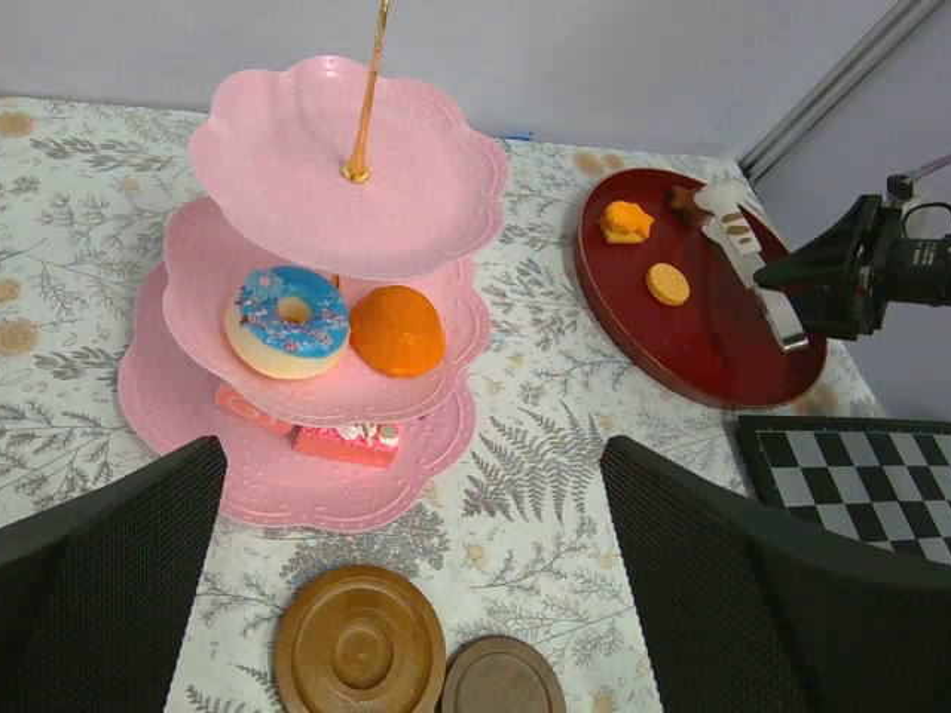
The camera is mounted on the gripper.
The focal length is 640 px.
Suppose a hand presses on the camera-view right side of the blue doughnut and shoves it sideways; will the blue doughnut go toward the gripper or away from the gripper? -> away from the gripper
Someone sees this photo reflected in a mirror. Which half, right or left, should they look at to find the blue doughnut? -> right
